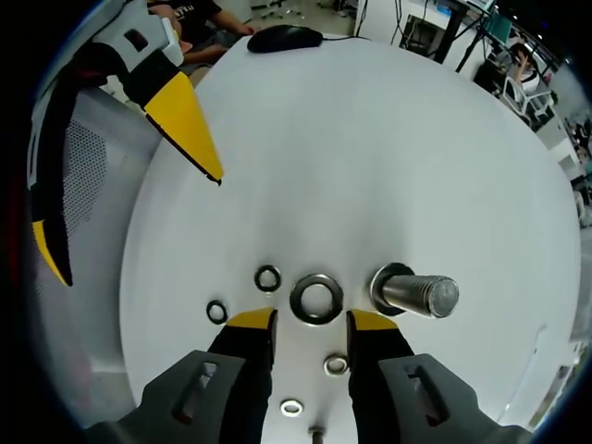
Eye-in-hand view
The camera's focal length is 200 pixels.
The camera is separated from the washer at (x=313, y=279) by 12.5 cm.
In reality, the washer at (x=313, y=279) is 3.5 cm wide.
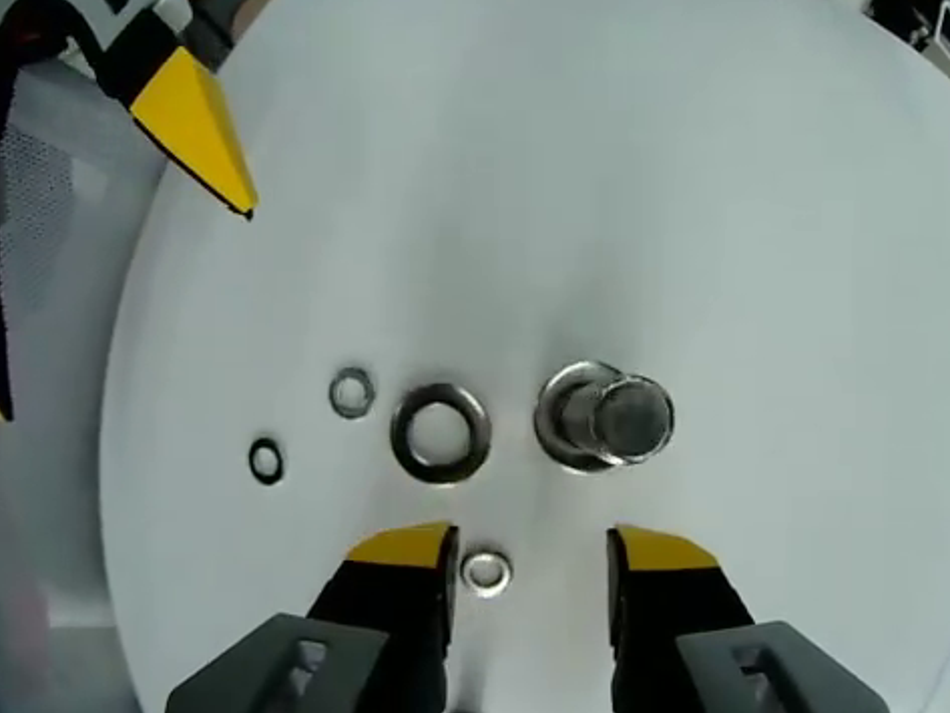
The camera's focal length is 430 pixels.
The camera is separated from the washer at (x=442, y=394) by 14.5 cm.
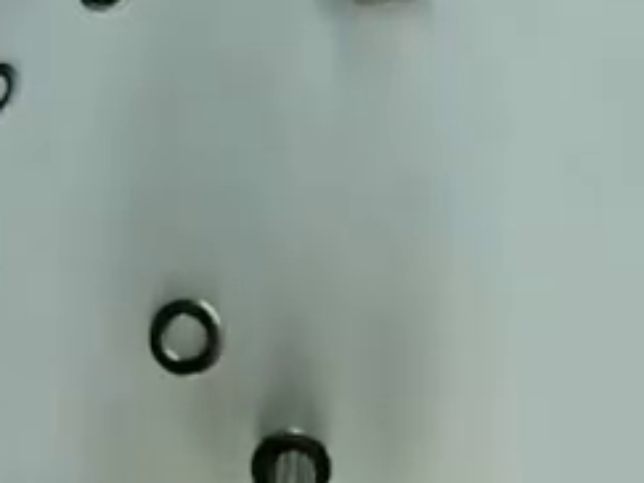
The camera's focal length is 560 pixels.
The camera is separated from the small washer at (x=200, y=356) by 13.9 cm.
